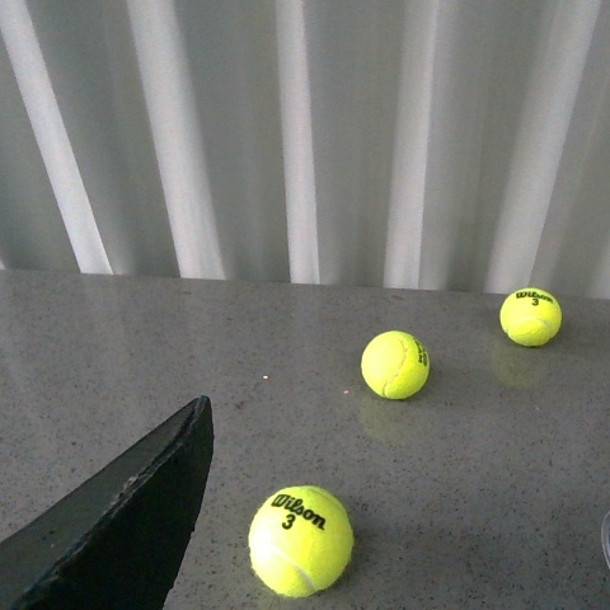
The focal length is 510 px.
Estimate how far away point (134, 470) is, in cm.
7.6
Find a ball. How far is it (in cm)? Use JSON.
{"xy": [300, 534], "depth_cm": 31.1}
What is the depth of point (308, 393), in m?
0.51
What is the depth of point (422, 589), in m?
0.35
